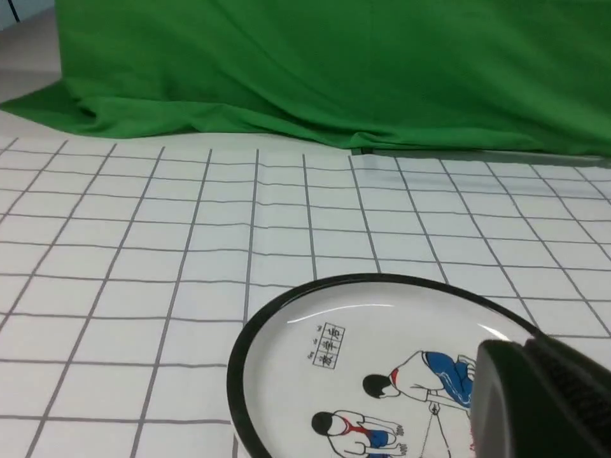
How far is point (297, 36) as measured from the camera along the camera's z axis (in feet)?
1.938

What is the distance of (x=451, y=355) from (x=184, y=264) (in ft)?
0.622

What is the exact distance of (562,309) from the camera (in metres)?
0.395

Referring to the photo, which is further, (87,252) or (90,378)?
(87,252)

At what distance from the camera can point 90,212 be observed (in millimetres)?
454

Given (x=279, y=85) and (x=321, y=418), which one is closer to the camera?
(x=321, y=418)

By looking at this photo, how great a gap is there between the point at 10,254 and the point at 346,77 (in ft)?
1.215

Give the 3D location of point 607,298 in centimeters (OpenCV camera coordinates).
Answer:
(21.4, 5.0, 41.2)

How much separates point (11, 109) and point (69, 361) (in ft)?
1.376

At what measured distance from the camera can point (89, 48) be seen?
1.965 ft

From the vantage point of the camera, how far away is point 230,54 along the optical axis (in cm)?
60.4

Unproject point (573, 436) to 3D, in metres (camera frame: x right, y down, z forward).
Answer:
(0.042, 0.032, 0.090)

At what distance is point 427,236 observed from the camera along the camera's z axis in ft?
1.529

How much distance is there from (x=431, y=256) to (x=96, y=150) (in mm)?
334

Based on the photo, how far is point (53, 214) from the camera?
1.462 ft

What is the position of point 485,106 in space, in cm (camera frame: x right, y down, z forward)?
(19.2, -13.1, 62.1)

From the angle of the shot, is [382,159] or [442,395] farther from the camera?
[382,159]

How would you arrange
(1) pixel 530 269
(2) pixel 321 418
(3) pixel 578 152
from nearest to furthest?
(2) pixel 321 418 → (1) pixel 530 269 → (3) pixel 578 152

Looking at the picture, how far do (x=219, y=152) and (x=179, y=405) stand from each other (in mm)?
330

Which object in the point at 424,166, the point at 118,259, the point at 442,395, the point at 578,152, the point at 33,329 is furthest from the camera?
the point at 578,152

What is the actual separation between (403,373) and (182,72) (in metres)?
0.428

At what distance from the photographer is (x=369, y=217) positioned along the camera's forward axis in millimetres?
486

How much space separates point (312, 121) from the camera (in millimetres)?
623
